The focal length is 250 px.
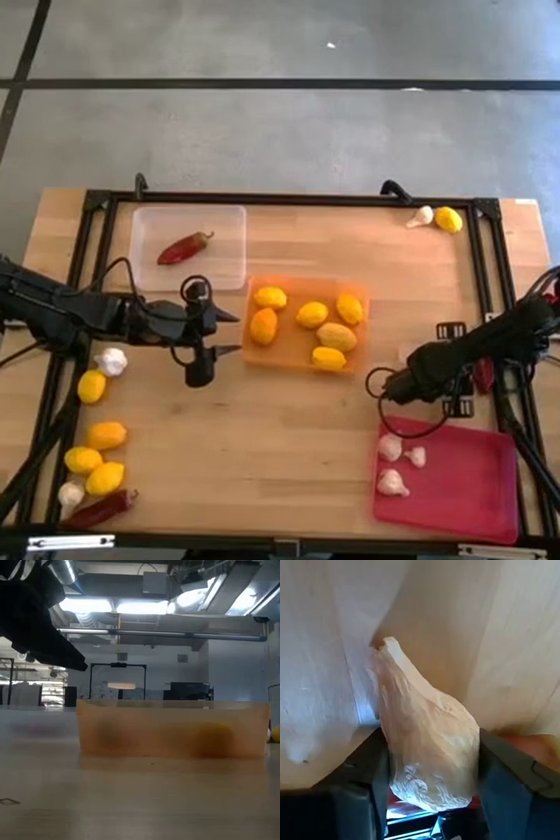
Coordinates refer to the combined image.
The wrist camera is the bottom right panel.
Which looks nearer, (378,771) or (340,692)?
(378,771)

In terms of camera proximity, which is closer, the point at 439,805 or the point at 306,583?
the point at 306,583

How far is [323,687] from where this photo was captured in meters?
0.088

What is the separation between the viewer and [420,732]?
0.276 ft

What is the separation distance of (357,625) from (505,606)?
0.157 feet

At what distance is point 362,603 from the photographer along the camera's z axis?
0.069 m

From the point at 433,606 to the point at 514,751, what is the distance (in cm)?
5.2

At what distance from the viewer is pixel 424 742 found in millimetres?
84

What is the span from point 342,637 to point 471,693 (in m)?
0.061

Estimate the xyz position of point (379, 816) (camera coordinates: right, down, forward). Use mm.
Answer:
(-12, 36, 76)

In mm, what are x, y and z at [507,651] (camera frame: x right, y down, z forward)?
(33, -19, 98)

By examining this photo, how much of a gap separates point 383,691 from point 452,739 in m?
0.029

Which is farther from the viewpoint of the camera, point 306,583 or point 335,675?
point 335,675

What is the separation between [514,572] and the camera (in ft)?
0.244

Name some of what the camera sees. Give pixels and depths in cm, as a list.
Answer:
- whitish garlic bulb (425, 743): 8.4 cm

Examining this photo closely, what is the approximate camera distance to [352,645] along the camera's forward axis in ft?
0.258

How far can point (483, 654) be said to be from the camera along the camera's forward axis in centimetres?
9.6

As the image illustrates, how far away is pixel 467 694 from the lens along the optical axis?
0.368 ft
